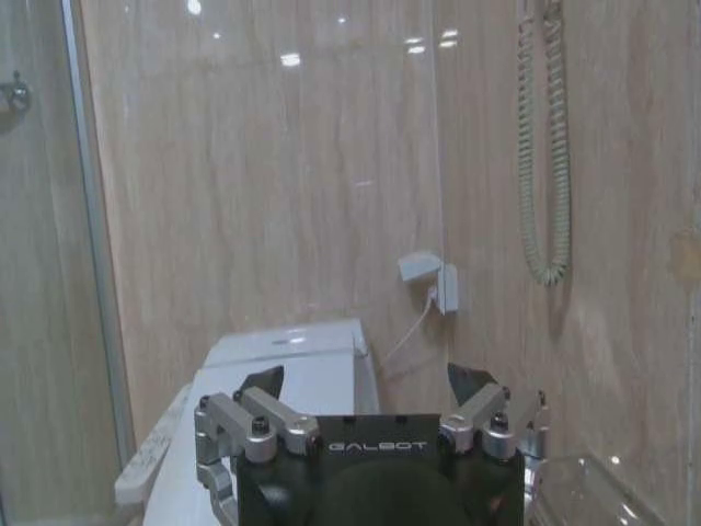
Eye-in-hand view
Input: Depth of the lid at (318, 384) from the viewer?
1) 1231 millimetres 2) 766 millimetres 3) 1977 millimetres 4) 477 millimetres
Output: 2) 766 millimetres
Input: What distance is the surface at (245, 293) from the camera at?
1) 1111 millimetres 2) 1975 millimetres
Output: 1) 1111 millimetres
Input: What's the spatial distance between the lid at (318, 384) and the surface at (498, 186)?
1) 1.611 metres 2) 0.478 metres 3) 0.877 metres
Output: 2) 0.478 metres
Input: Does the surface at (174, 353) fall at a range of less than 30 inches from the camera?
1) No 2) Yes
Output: 1) No
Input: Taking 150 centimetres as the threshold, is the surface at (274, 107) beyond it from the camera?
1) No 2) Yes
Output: 1) No
